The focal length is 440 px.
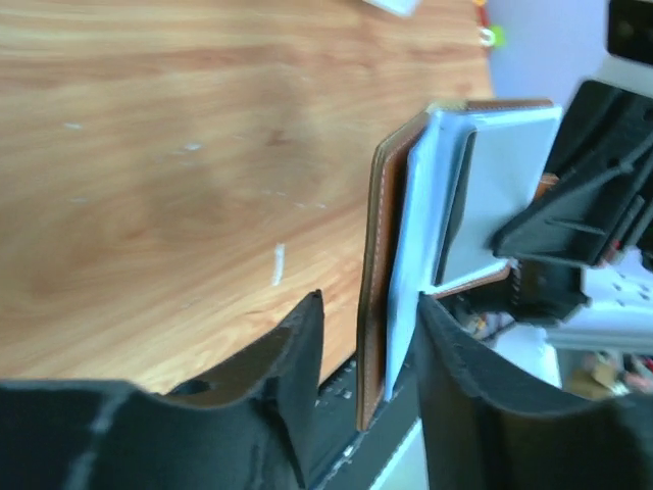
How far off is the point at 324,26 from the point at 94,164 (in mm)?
249

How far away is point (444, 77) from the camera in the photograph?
0.58 meters

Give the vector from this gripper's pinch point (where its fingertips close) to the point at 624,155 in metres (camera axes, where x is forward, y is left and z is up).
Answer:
(0.071, -0.145, 0.067)

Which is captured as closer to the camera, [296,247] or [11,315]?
[11,315]

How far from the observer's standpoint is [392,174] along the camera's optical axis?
0.385 feet

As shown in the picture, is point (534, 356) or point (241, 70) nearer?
point (241, 70)

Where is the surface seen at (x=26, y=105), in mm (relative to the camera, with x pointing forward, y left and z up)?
(237, 149, 70)

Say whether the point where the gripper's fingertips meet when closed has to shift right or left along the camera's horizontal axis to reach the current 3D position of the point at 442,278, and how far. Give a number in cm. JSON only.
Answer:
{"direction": "right", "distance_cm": 4.5}

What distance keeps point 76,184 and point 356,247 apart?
0.24 meters

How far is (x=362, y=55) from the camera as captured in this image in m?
0.45

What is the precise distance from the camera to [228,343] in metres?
0.31

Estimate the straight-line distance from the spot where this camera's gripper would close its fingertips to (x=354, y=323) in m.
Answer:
0.27

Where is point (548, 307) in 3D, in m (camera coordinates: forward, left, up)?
(0.483, -0.256, -0.072)

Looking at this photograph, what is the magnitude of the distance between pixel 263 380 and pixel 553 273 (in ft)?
1.60

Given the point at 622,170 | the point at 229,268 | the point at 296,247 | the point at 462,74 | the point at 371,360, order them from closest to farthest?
the point at 371,360 → the point at 622,170 → the point at 229,268 → the point at 296,247 → the point at 462,74

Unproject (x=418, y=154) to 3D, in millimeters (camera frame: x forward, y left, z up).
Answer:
(122, -26, 25)

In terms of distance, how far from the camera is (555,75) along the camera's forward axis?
0.69 metres

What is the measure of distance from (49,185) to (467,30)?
0.61 m

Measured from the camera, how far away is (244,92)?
0.34m

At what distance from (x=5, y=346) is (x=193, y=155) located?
0.15m

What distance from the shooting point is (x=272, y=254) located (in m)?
0.35

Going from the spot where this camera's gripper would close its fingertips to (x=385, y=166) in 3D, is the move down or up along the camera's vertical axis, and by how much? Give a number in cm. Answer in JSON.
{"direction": "up", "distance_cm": 3.9}

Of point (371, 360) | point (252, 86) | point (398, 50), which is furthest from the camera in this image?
point (398, 50)

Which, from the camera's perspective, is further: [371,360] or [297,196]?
[297,196]

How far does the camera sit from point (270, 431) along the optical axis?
0.227 ft

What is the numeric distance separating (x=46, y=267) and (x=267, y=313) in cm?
14.7

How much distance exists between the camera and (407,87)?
50.7cm
